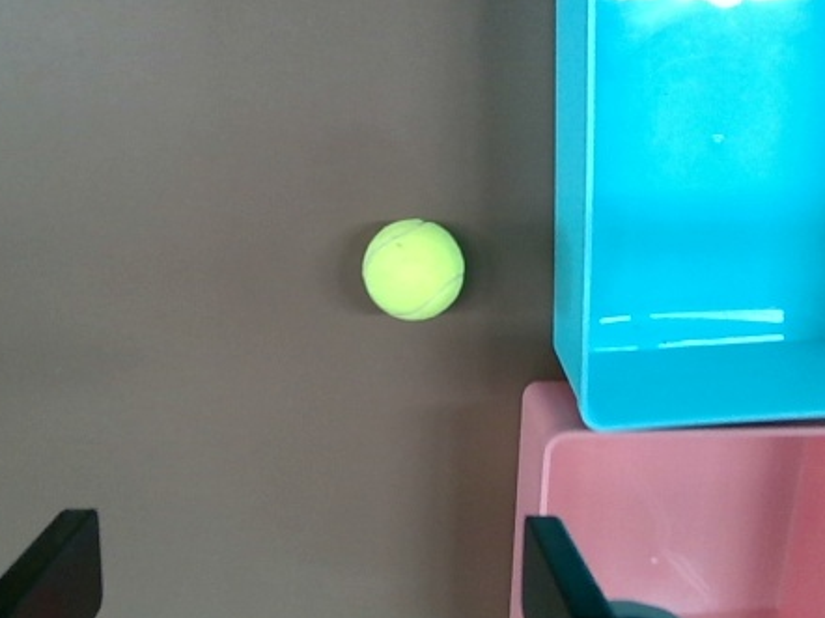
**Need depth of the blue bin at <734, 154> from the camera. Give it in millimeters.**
The depth is 496 mm.

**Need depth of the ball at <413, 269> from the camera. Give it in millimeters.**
The depth is 445 mm.

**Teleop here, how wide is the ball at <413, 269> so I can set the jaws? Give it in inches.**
Probably around 2.6 in.

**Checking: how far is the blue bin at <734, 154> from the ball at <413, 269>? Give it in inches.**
Just about 9.6 in.

